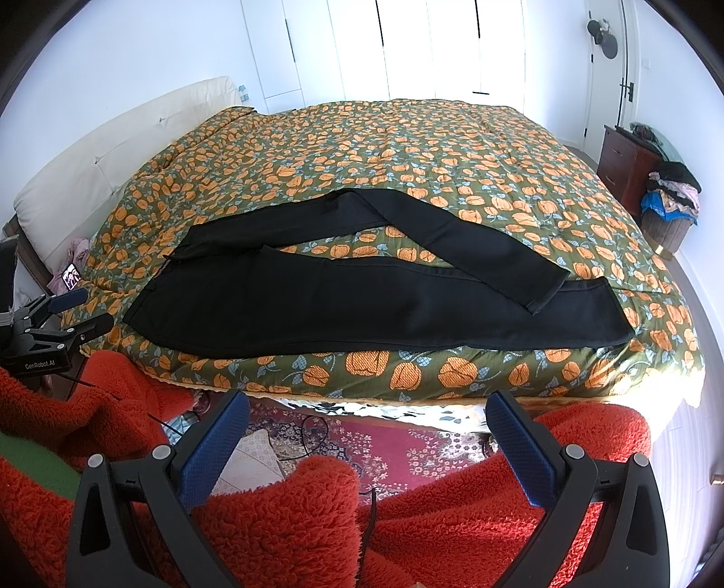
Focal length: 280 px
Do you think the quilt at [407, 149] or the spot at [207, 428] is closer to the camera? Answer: The spot at [207, 428] sits closer.
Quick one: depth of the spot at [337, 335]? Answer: Around 13.3 inches.
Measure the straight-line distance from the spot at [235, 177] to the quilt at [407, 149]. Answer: Roughly 24.5 inches.
